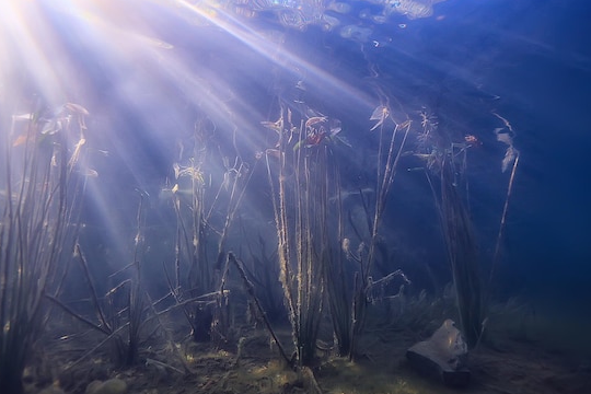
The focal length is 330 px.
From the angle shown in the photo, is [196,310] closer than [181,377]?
No

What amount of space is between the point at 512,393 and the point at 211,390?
246cm

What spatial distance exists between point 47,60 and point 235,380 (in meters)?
6.73

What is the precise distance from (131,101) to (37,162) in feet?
17.2

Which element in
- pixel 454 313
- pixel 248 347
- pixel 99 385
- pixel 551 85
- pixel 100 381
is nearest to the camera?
pixel 99 385

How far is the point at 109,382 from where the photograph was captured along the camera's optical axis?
2259 millimetres

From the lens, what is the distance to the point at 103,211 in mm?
10420

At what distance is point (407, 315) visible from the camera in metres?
5.19

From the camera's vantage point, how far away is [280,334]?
14.7 feet

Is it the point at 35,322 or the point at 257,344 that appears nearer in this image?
the point at 35,322

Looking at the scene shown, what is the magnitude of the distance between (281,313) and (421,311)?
2.28 m

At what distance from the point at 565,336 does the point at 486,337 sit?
1294mm

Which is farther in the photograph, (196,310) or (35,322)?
(196,310)

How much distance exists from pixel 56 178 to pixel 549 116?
10.4 metres

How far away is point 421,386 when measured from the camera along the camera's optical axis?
270cm

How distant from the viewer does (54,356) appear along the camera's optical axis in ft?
12.4

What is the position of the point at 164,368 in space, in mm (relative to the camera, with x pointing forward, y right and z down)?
(3076, -1204, 1589)

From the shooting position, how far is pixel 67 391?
2.87m

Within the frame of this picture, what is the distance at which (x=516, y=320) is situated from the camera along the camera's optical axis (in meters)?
5.44

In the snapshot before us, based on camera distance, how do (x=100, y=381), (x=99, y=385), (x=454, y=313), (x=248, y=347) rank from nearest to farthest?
1. (x=99, y=385)
2. (x=100, y=381)
3. (x=248, y=347)
4. (x=454, y=313)

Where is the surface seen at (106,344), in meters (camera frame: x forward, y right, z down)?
(4.02, -2.26, 1.77)

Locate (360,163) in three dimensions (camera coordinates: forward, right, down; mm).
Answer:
(8718, 1761, -889)

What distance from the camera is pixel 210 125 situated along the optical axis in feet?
26.3
